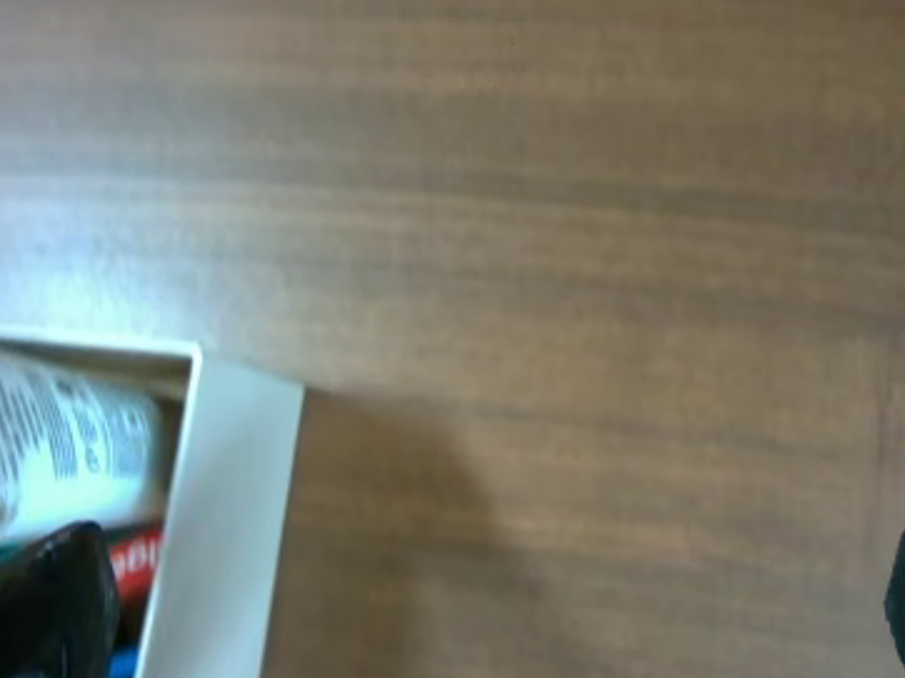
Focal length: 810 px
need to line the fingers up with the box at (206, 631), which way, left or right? left
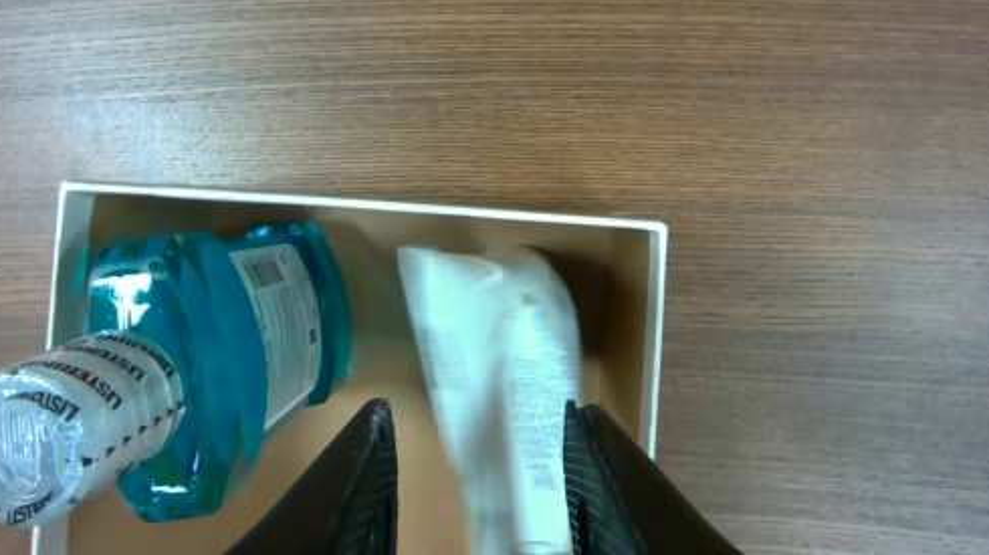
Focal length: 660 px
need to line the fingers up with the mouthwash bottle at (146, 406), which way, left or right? left
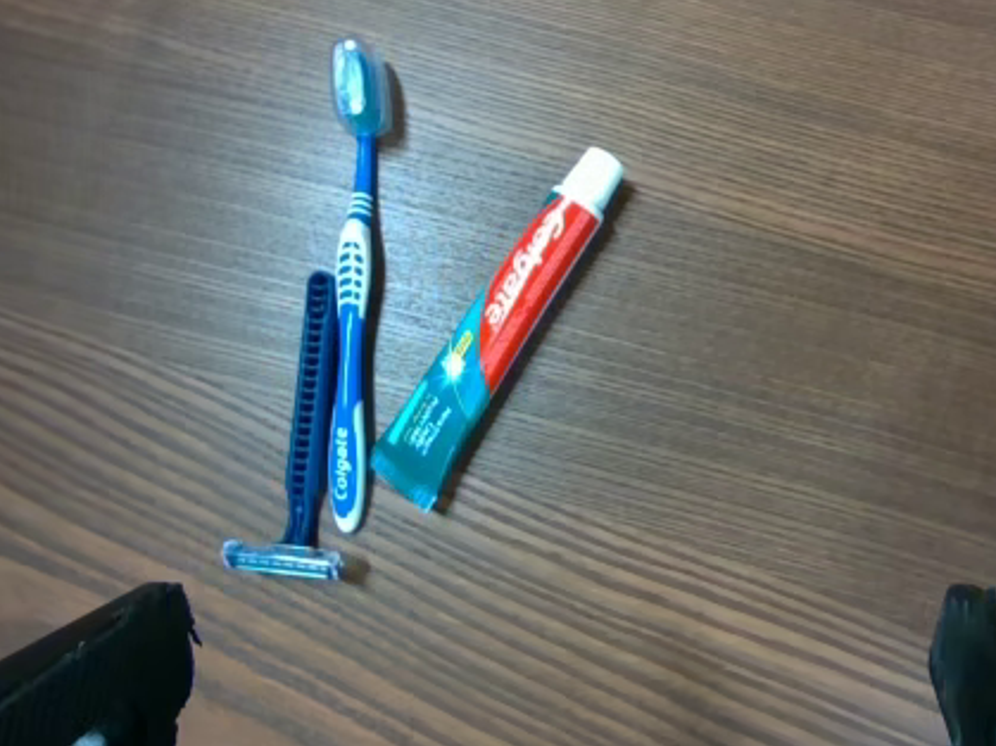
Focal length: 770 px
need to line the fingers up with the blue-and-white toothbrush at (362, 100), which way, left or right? left
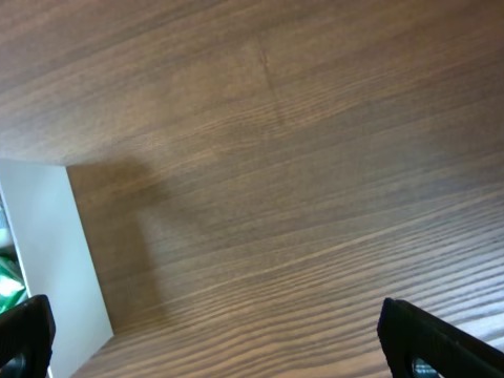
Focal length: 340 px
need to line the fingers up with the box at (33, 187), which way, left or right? left
